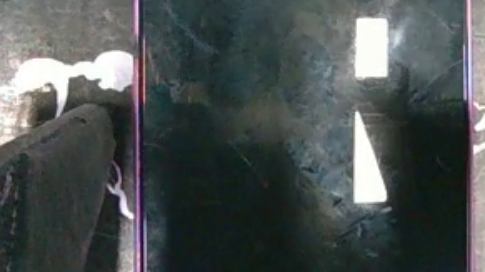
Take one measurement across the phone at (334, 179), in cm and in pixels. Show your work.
Physical span ≈ 7.3 cm
Edge pixels: (137, 179), (469, 179)
Span in pixels = 469 − 137 = 332 px
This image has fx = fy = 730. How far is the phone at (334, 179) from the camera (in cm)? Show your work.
Distance = focal length × physical span ÷ span in pixels = 730 × 7.3 ÷ 332 = 16.1 cm
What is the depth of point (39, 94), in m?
0.15
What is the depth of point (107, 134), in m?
0.15
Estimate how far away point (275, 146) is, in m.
0.16
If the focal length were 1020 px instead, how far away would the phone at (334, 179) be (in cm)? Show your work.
Distance = focal length × physical span ÷ span in pixels = 1020 × 7.3 ÷ 332 = 22.4 cm
